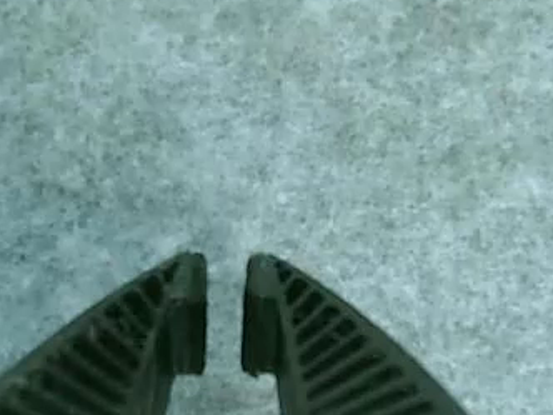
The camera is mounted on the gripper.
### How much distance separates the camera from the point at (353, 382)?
The camera is separated from the point at (353, 382) by 9.5 cm.

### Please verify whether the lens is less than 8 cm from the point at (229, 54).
no

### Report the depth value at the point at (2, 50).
The image puts the point at (2, 50) at a depth of 13.4 cm.

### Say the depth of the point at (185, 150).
The image puts the point at (185, 150) at a depth of 13.6 cm.

